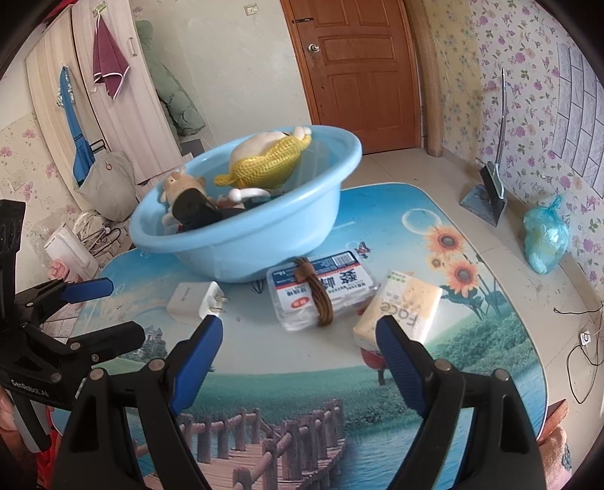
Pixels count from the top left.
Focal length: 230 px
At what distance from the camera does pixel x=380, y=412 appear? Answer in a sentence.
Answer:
The camera is separated from pixel x=380, y=412 by 0.115 meters.
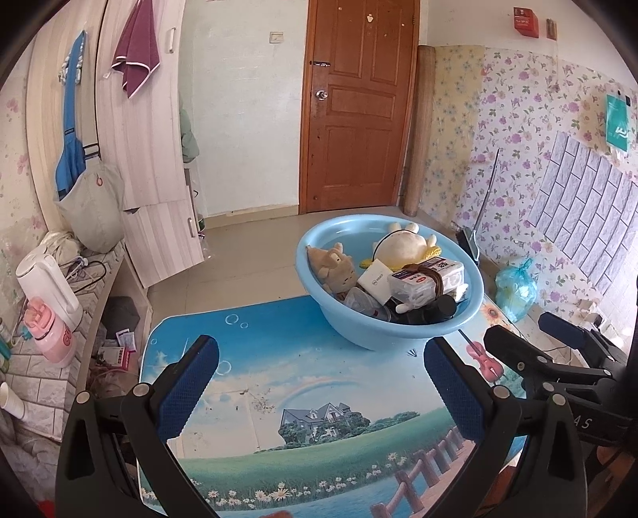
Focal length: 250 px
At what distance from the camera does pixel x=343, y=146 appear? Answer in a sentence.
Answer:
The camera is separated from pixel x=343, y=146 by 1.587 meters.
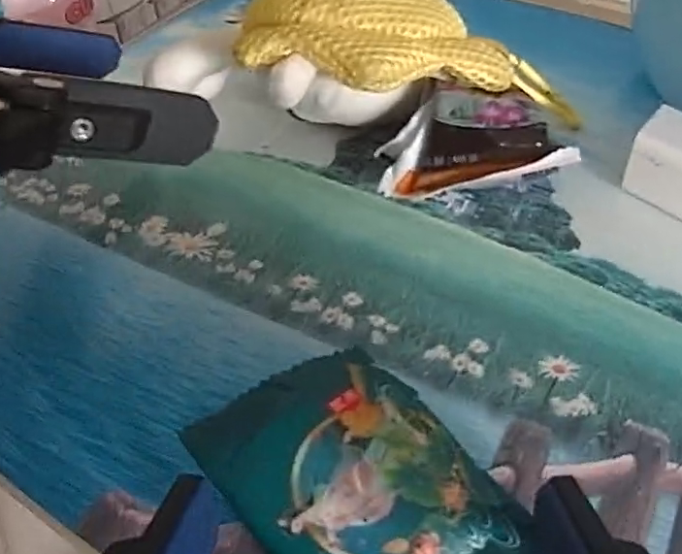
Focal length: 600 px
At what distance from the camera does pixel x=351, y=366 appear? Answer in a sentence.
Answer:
The camera is separated from pixel x=351, y=366 by 0.140 meters.
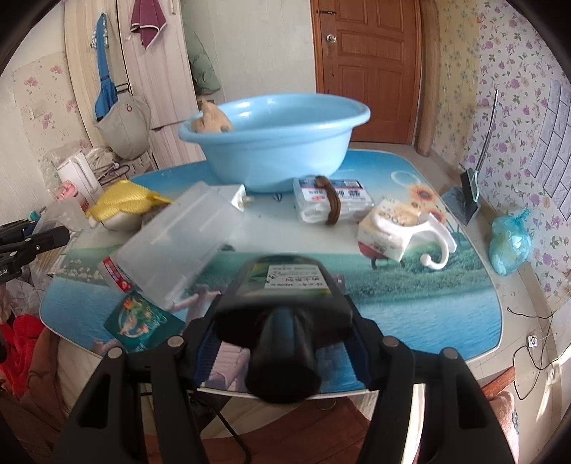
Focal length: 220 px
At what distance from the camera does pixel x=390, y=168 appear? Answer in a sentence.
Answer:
The camera is separated from pixel x=390, y=168 by 0.301 meters.
